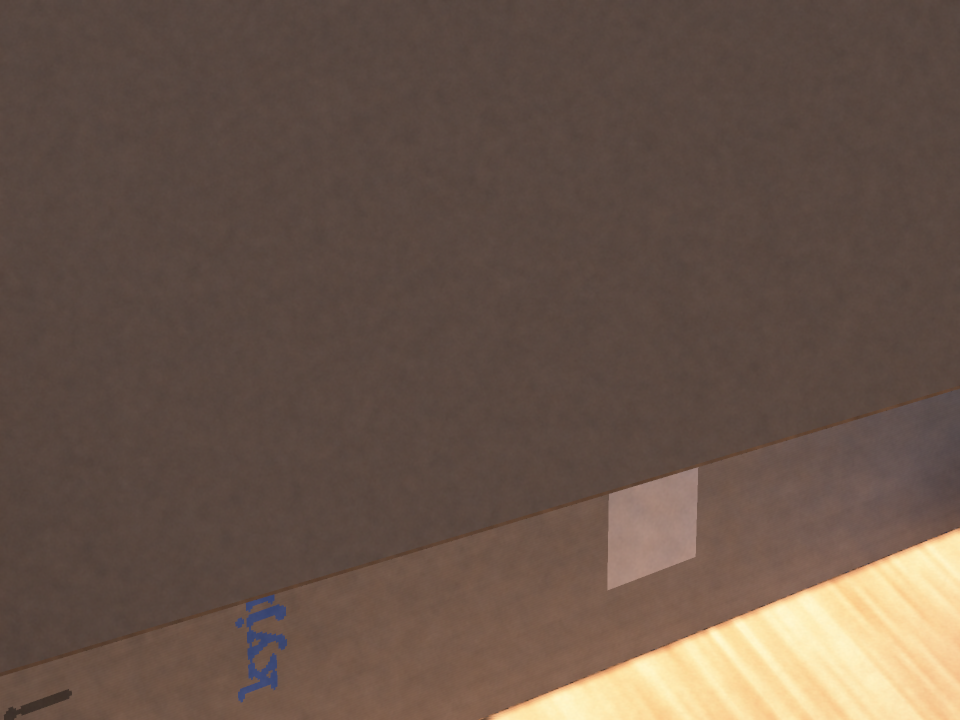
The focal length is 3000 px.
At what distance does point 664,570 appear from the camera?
1.519 ft

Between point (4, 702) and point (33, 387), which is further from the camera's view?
point (4, 702)

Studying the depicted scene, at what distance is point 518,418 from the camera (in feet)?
0.951

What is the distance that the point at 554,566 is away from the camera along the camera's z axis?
0.448 m

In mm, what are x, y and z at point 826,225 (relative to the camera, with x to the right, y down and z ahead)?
(35, -14, 304)

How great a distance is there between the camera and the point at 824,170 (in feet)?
0.988

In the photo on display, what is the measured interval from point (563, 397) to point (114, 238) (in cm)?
5.4

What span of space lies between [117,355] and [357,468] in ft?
0.097

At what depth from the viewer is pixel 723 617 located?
475mm

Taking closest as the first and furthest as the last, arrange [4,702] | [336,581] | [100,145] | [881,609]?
[100,145] < [4,702] < [336,581] < [881,609]

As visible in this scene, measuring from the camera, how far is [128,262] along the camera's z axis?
0.850 feet

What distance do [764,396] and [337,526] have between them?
2.00 inches

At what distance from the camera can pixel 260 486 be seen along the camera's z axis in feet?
0.903

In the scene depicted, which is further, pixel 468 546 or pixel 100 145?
pixel 468 546

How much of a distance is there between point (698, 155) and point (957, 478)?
8.72 inches

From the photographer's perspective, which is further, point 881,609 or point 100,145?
point 881,609

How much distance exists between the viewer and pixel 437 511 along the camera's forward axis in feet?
0.945

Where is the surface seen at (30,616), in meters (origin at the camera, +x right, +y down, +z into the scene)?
(-0.040, 0.023, 0.266)

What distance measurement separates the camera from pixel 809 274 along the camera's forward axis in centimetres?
30.5

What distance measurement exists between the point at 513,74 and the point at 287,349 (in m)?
0.033

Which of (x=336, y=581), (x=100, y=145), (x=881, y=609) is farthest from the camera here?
(x=881, y=609)

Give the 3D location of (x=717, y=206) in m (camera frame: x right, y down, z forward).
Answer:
(0.023, -0.015, 0.295)
